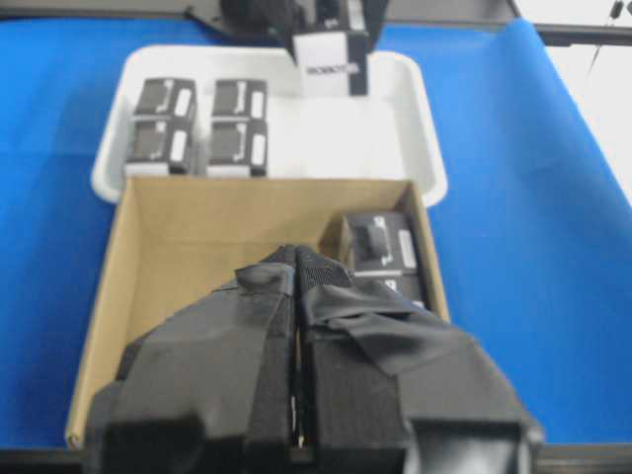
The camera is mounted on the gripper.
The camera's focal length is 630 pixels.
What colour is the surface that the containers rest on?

Blue

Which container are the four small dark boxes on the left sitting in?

The white tray

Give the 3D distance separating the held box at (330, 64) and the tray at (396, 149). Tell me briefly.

Somewhere around 226 millimetres.

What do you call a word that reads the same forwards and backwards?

A palindrome

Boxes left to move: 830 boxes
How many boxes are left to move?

830 boxes

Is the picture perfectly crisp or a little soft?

A little soft

